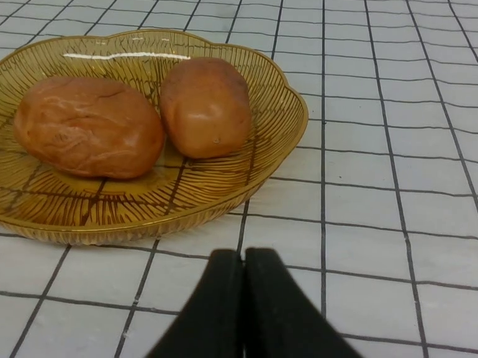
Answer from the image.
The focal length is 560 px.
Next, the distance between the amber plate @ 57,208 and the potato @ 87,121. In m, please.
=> 0.060 m
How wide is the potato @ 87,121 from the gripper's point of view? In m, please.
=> 0.063 m
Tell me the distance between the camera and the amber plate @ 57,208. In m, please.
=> 0.351 m
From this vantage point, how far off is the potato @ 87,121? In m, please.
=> 0.335 m
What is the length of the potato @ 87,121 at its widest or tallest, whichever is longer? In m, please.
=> 0.093 m
